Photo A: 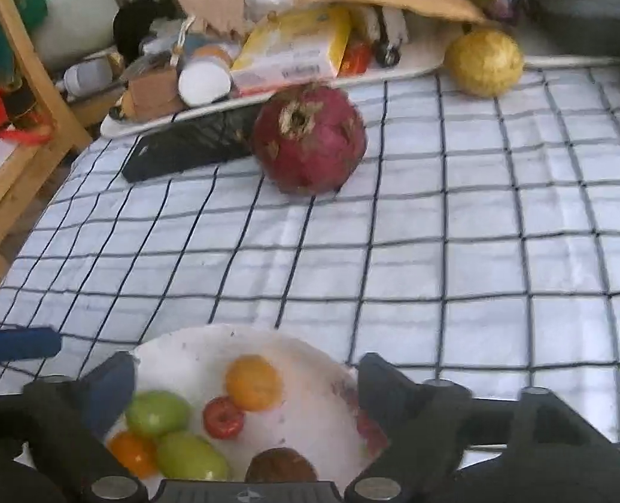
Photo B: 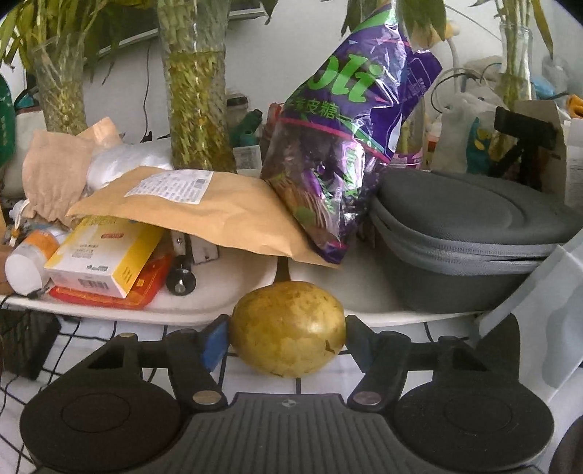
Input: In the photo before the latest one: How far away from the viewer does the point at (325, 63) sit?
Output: 39.1 centimeters
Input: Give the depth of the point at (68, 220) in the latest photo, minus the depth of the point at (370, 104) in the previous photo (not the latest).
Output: -14.2 centimeters
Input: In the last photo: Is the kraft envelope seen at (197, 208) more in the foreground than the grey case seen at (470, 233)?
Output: no
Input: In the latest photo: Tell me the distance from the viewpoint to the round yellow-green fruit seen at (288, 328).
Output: 12.9 centimeters
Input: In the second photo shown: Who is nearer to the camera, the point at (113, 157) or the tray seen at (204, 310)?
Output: the tray seen at (204, 310)
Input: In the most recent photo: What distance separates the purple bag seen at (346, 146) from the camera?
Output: 18.7 centimeters
